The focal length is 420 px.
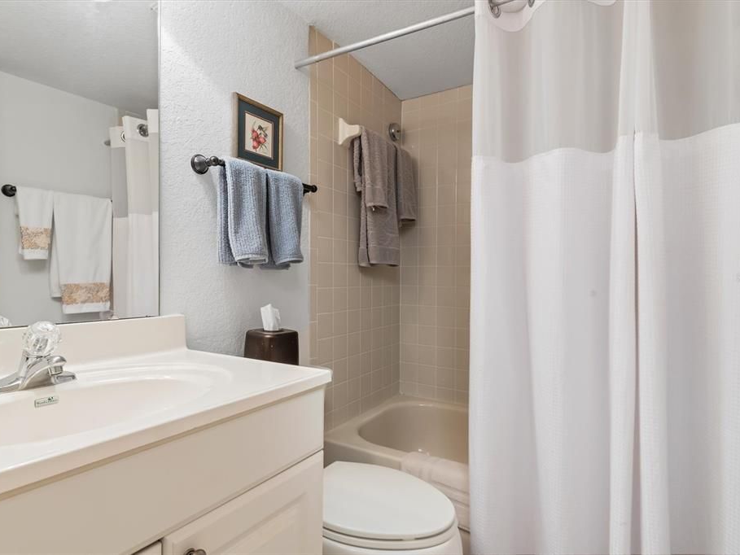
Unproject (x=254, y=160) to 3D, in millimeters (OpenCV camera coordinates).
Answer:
(-377, -381, 1352)

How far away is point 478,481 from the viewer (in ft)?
3.77

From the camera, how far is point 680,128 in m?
0.96

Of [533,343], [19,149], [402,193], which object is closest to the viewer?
[19,149]

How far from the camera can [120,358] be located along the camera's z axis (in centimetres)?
96

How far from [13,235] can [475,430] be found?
46.0 inches

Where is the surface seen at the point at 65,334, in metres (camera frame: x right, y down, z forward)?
(-0.64, 0.12, 0.87)

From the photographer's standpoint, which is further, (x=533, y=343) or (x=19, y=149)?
(x=533, y=343)

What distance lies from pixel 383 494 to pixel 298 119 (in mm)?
1305

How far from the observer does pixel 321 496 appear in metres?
0.84

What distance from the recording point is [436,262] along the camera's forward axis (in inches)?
88.6

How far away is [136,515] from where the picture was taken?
523 millimetres

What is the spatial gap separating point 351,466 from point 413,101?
6.19 ft

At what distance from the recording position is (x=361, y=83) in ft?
6.35

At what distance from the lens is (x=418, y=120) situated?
229 centimetres

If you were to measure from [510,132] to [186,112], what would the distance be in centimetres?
91

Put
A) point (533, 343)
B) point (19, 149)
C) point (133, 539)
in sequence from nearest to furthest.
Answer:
1. point (133, 539)
2. point (19, 149)
3. point (533, 343)

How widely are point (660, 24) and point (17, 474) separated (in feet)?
4.62

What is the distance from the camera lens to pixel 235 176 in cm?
117

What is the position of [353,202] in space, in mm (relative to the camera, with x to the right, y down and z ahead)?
(-74, -341, 1879)

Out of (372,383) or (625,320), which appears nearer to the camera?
(625,320)

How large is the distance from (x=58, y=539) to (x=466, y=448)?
6.07 feet
